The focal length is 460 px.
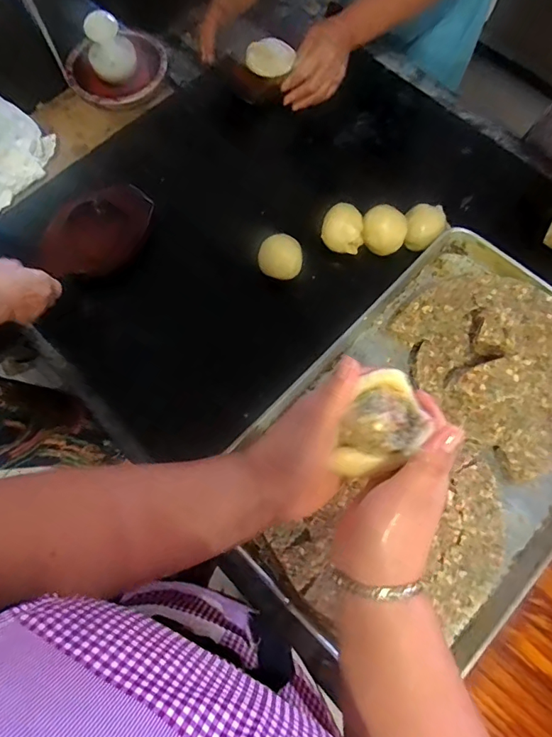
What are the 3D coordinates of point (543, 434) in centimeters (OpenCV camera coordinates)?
(37.0, 9.2, 63.5)

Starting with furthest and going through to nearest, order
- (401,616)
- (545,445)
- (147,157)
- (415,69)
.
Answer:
(415,69)
(147,157)
(545,445)
(401,616)

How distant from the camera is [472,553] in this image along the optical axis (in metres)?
0.590

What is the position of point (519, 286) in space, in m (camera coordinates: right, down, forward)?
(0.369, -0.124, 0.696)

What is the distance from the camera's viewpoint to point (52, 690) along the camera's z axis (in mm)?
200

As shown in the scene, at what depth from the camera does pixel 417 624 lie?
0.292 metres

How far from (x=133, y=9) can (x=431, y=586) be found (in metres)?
1.342

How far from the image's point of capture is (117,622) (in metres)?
0.274

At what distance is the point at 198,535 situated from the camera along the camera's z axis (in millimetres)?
324

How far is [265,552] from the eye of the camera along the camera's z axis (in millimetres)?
631

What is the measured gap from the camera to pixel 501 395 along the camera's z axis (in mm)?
612

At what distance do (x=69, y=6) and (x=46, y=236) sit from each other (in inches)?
28.55

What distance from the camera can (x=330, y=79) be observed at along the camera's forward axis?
2.628 feet

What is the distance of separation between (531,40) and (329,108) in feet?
4.883

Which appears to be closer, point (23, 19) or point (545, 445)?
point (545, 445)

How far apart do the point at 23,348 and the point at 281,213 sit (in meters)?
1.015

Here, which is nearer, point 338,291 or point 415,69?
point 338,291

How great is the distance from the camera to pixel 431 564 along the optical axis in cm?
58.6

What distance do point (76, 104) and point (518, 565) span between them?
3.616ft

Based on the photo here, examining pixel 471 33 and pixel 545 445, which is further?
pixel 471 33

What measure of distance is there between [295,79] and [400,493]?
76.4 centimetres

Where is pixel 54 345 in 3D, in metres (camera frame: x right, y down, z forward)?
(-0.361, -0.038, 0.749)

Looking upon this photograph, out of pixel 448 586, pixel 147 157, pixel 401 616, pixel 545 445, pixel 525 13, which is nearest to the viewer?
pixel 401 616
